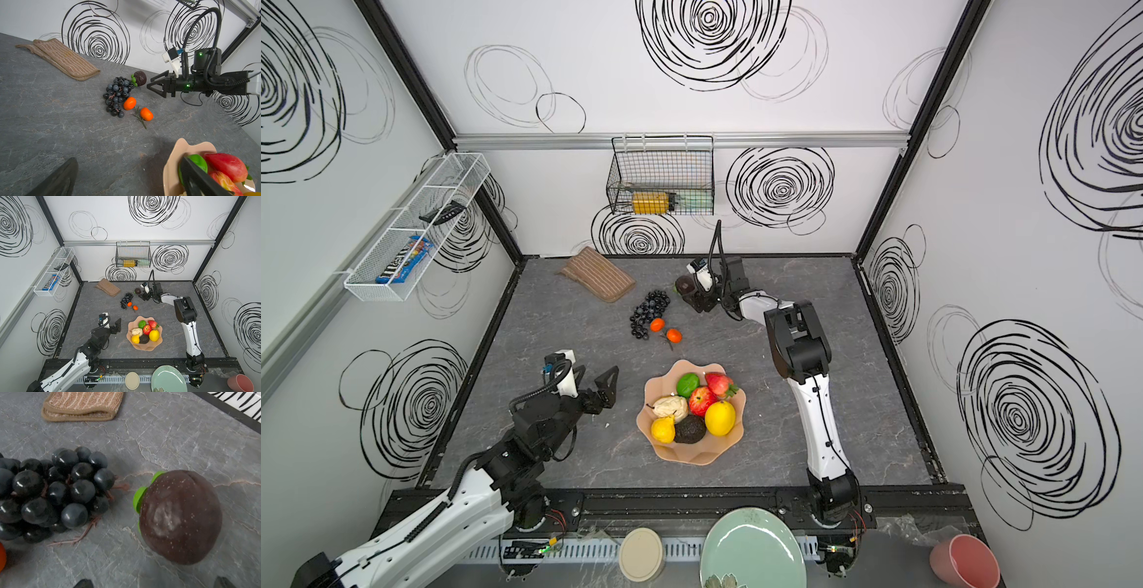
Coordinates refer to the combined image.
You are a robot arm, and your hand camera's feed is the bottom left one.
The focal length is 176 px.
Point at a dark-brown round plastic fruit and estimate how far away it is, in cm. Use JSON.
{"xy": [179, 517], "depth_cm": 10.4}
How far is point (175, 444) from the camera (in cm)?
20.9
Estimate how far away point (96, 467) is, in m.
0.158
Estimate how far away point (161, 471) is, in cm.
19.0
